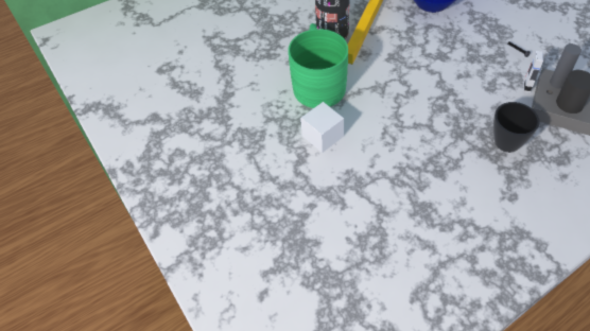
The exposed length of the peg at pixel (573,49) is 7 centimetres.
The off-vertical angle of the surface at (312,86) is 1 deg.
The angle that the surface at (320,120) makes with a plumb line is 90 deg.
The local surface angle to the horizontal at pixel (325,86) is 89 deg.
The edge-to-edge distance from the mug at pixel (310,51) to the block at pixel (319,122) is 2 centimetres.
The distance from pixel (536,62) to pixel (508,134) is 13 centimetres.
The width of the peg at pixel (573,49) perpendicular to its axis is 2 centimetres.
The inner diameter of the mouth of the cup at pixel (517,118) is 5 centimetres.
